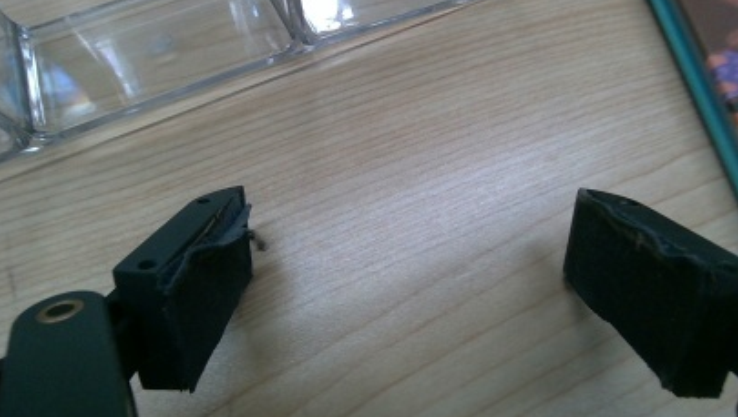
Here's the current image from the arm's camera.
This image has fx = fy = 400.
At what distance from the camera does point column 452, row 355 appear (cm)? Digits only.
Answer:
9.7
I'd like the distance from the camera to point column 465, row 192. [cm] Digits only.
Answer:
11.3
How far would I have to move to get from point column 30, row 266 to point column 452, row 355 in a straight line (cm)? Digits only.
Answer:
11.2
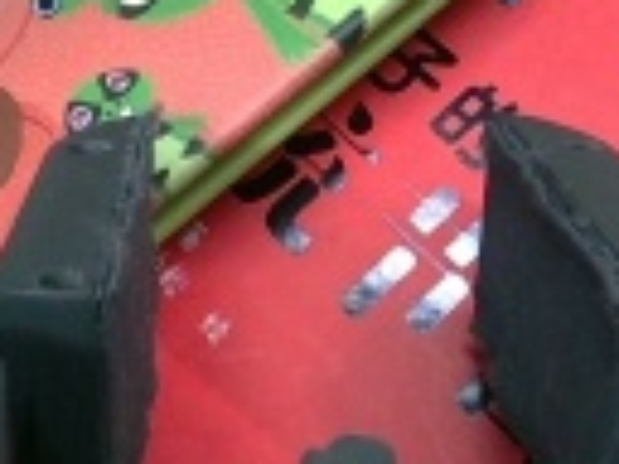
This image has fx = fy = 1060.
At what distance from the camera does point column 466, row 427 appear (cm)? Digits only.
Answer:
11.0
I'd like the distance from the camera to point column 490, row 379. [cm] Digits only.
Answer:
11.0
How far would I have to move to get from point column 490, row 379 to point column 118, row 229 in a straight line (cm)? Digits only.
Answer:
4.9
